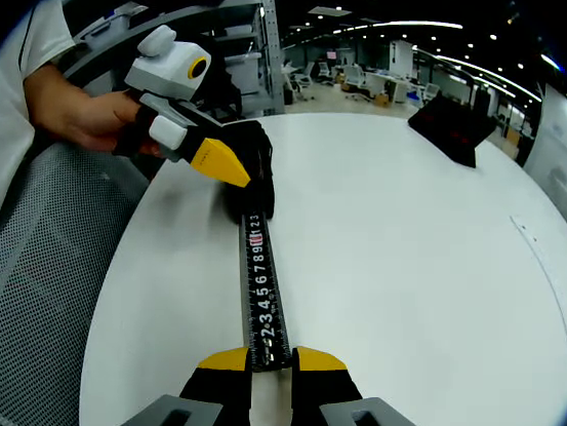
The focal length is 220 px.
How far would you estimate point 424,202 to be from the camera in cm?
23.6

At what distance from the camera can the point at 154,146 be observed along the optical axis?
0.19 meters

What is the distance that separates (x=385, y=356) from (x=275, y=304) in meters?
0.09

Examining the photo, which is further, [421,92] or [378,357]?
[421,92]

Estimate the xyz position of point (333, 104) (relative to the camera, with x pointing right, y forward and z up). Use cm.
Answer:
(85.2, 327.6, 184.9)

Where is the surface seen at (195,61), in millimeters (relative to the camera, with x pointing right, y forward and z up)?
(-83, 164, 155)

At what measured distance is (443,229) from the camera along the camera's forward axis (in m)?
0.20

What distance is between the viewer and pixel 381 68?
409.2 cm

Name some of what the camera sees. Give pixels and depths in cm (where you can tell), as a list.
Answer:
- blade (260, 292): 13.0 cm
- case (254, 175): 18.4 cm
- grey mesh chair (25, 318)

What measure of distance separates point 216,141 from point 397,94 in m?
4.58

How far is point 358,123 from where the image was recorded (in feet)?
1.50

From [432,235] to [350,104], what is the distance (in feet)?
12.47

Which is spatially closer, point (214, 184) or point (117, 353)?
point (117, 353)

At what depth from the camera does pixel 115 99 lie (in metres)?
0.15

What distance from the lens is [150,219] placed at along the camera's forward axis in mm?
228

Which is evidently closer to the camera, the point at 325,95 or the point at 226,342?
the point at 226,342

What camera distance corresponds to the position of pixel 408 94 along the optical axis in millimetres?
3526

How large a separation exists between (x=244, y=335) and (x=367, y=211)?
17.2 centimetres
